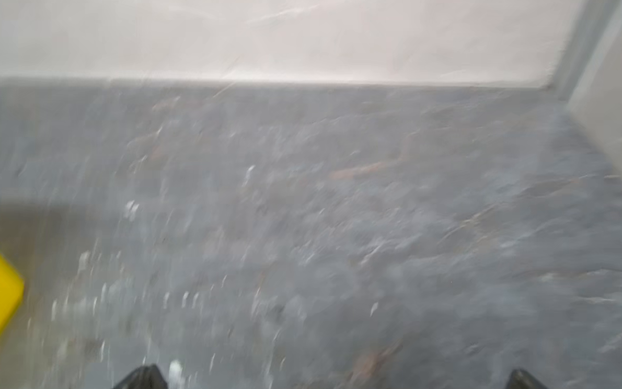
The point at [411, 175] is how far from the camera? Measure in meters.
0.330
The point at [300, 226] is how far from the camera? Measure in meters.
0.295
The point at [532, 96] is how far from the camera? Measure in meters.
0.419
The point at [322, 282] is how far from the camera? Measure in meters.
0.261
